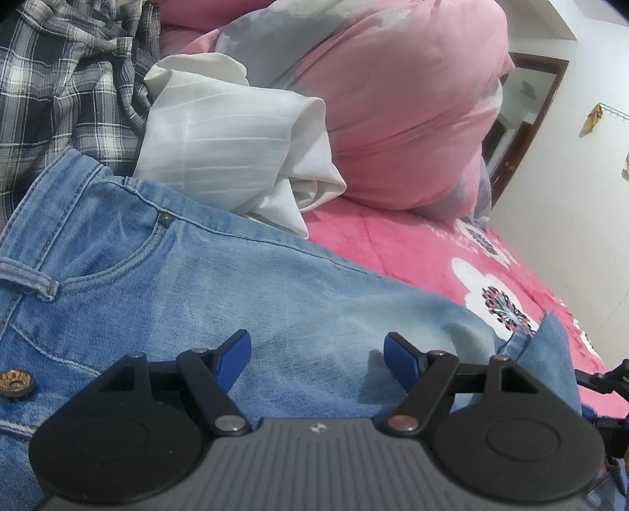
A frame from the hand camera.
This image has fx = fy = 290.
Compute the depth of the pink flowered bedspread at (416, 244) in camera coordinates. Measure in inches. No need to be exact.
It's 16 in away.
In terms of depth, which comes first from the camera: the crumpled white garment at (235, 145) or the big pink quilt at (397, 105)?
Closer: the crumpled white garment
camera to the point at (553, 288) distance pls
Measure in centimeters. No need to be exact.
Its depth is about 133 cm.
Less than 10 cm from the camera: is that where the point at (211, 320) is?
No
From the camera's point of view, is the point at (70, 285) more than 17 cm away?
No
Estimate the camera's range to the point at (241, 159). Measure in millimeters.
Roughly 212 mm from the viewpoint.
